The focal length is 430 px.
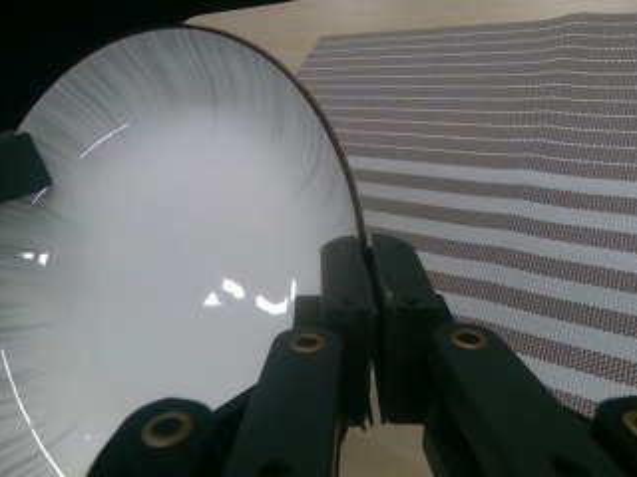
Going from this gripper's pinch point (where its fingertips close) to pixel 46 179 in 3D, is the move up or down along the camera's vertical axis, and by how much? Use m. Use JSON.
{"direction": "up", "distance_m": 0.031}

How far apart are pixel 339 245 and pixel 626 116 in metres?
0.250

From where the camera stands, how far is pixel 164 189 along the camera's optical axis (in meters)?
0.181

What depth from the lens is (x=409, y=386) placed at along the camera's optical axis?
77mm

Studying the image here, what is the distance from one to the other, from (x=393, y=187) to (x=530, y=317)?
0.123m

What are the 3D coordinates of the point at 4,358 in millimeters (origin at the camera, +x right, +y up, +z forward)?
(-132, -51, 183)

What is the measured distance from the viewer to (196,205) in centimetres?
17.6

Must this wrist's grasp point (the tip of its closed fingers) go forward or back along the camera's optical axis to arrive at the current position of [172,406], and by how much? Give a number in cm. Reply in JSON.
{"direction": "back", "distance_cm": 5.3}

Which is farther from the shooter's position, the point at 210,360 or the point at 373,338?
the point at 210,360

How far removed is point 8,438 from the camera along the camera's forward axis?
171 millimetres

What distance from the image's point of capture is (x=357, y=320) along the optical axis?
76 millimetres

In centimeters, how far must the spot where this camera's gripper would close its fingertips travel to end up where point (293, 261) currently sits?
4.7

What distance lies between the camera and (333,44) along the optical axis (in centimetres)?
42.5

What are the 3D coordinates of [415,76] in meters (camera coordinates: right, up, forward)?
(0.080, 0.133, 0.354)

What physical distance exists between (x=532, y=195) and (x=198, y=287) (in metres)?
0.199

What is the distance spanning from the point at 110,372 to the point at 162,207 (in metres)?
0.072

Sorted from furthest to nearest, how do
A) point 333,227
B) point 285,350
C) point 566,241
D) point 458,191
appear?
1. point 458,191
2. point 566,241
3. point 333,227
4. point 285,350

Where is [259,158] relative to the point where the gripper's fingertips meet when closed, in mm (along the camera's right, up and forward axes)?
(-32, 37, 51)

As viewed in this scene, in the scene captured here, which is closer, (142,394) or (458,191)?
(142,394)

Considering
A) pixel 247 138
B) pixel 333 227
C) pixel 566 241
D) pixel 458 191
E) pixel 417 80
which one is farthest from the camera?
pixel 417 80

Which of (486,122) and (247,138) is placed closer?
(247,138)

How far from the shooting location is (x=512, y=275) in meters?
0.234

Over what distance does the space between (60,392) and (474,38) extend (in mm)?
370

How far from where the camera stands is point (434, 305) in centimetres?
7.6

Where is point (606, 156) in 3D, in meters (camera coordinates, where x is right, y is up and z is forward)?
(0.170, 0.049, 0.251)

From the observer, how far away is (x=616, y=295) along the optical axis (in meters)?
0.209
